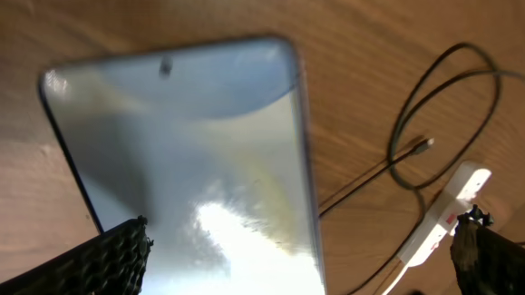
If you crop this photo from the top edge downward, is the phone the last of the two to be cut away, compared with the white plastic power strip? no
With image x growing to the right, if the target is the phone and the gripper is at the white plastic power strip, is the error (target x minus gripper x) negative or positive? negative
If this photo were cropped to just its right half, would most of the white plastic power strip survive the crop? yes
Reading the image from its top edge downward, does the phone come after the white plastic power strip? no
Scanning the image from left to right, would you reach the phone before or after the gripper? before
